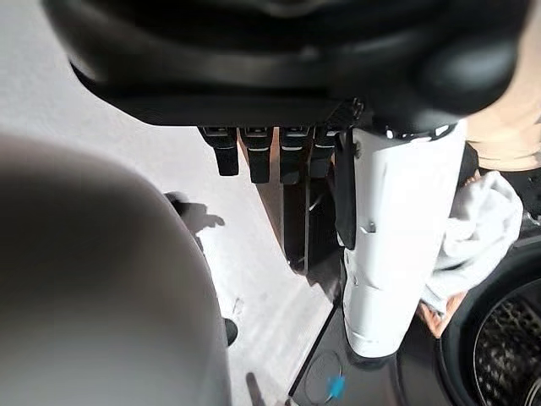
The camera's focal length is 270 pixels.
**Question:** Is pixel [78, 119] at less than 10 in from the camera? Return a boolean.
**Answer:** false

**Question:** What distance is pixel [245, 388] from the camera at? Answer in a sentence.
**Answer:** The z-distance from the camera to pixel [245, 388] is 23.9 in.

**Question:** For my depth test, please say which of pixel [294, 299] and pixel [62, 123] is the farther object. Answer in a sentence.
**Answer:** Checking pixel [294, 299] against pixel [62, 123], the farther from the camera turns out to be pixel [294, 299].

